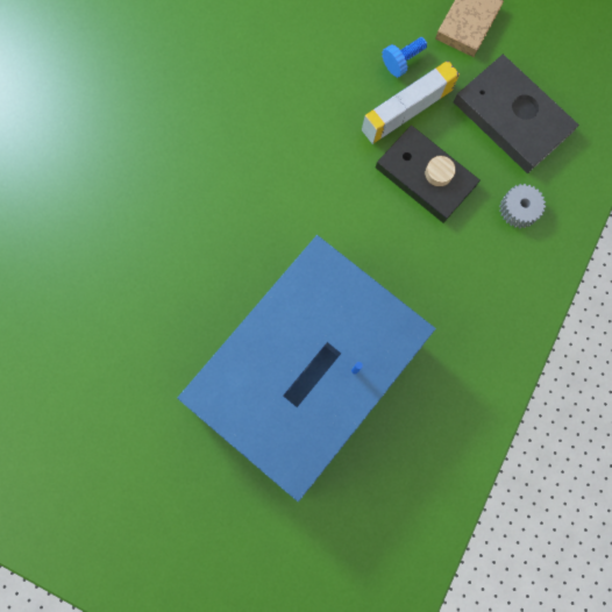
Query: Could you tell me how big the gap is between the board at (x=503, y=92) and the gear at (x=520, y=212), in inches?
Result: 0.6
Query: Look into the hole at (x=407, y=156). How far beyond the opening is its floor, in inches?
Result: 0.4
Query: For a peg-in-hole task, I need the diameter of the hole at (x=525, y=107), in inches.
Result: 0.8
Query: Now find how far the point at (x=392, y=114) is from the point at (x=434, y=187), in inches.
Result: 2.5
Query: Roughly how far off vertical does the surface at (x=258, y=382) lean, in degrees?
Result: 90
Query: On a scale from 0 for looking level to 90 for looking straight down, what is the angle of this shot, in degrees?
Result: 78
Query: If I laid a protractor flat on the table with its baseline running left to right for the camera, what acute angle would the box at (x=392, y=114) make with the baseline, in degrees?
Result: 36
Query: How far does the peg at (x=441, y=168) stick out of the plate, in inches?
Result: 0.4
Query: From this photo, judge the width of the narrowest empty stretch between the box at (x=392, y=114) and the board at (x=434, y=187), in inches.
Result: 0.3
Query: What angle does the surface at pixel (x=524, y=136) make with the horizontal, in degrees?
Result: 0
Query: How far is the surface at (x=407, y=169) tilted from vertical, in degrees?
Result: 90
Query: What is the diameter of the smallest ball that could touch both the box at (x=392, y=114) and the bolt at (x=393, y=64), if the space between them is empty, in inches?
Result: 0.6
